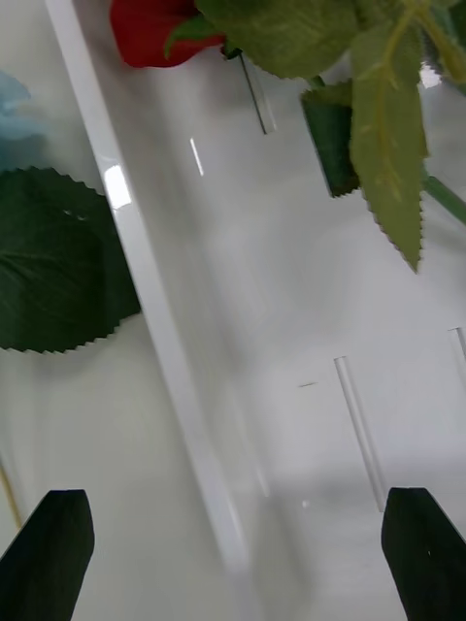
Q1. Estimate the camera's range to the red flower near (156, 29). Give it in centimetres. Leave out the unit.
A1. 13.7

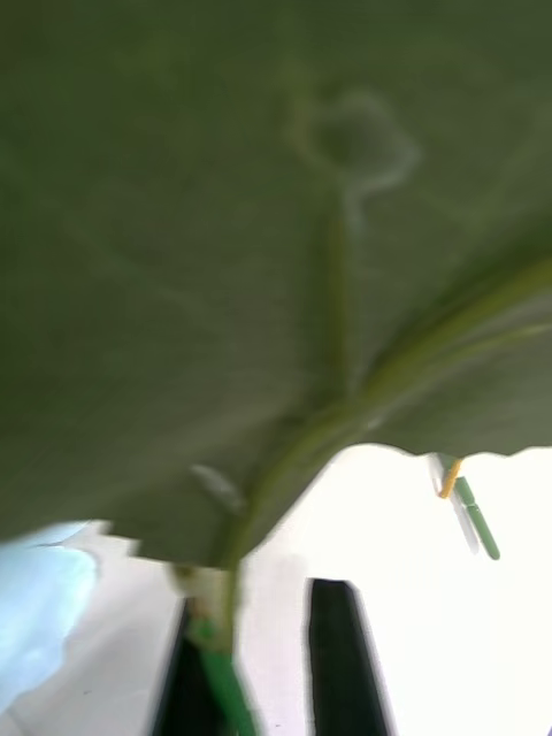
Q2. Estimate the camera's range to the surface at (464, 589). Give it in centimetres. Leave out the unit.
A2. 19.5

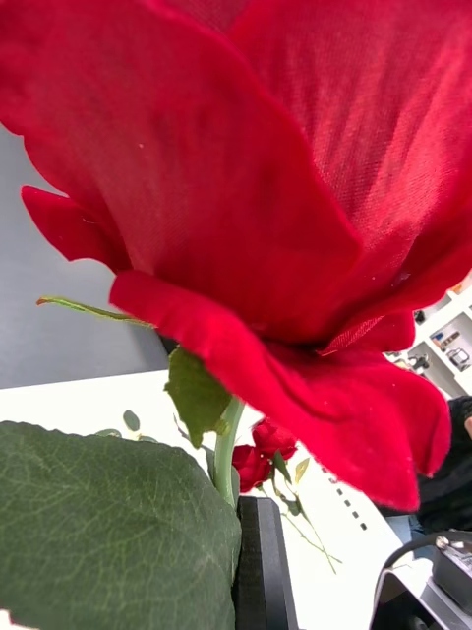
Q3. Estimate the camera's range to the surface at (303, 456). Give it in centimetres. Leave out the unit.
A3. 81.6

